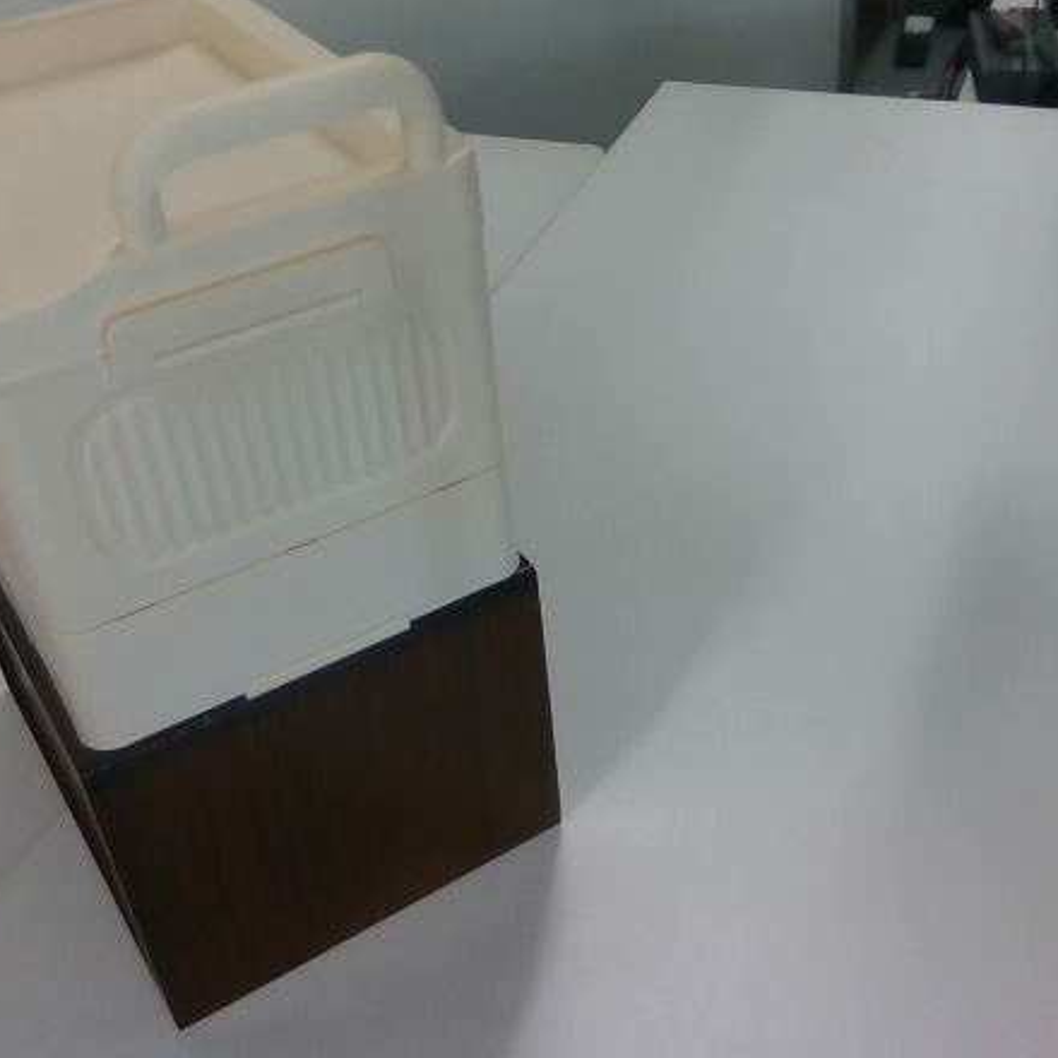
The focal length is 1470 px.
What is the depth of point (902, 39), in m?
0.952
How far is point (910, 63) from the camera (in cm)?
95.6
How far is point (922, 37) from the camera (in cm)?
94.3
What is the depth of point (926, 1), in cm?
91.4
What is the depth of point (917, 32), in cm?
94.3
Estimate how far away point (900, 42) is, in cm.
95.3
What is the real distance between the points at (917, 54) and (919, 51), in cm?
0.2
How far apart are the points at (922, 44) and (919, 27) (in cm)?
1.1
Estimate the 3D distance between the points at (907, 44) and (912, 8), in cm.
3.4
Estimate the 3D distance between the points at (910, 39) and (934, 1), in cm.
3.5
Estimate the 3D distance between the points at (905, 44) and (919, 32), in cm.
1.1
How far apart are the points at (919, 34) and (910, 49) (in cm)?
1.1
